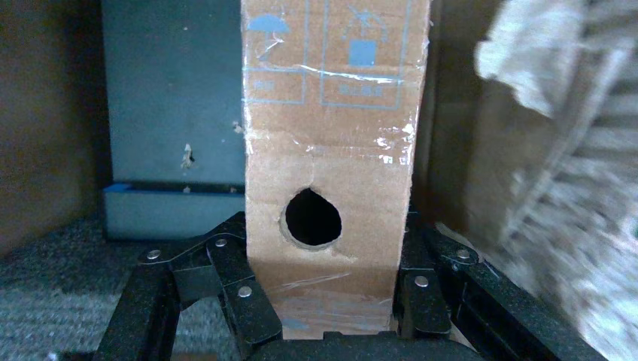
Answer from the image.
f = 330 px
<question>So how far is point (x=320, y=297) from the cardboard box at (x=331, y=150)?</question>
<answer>4.9 cm.</answer>
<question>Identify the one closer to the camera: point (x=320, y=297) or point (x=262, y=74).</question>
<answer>Point (x=262, y=74).</answer>
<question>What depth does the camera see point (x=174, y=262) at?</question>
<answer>10.4 cm.</answer>
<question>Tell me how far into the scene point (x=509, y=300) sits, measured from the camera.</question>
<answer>8.9 cm.</answer>
